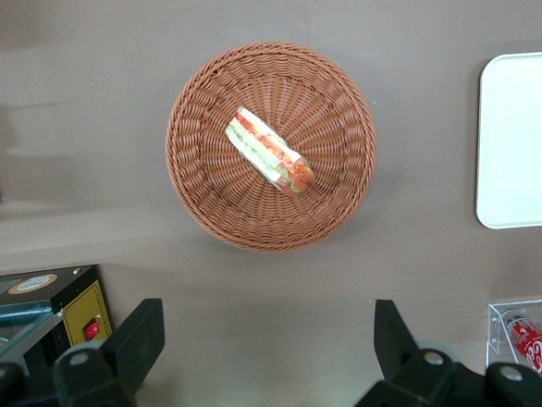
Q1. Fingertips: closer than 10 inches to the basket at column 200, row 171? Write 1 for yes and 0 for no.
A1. 0

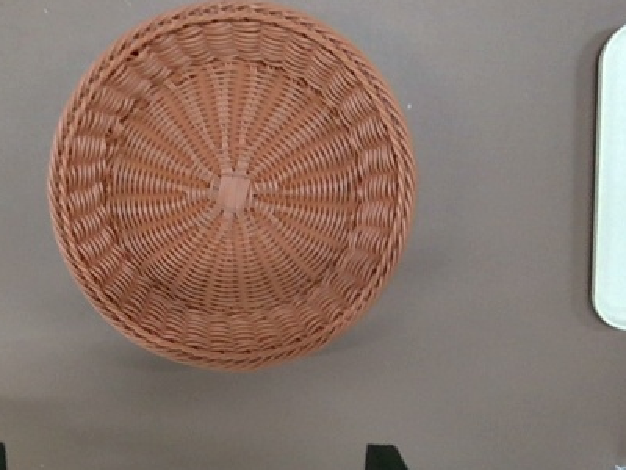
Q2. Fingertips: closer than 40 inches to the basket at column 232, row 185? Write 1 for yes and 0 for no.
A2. 1

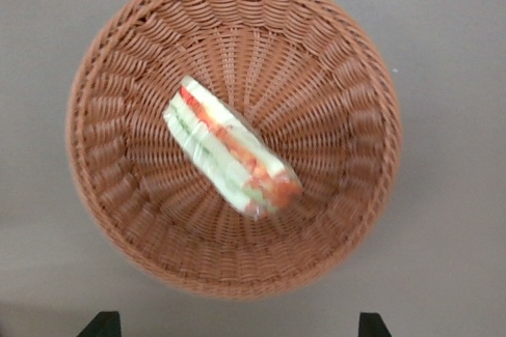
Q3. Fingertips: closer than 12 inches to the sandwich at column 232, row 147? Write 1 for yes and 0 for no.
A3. 1

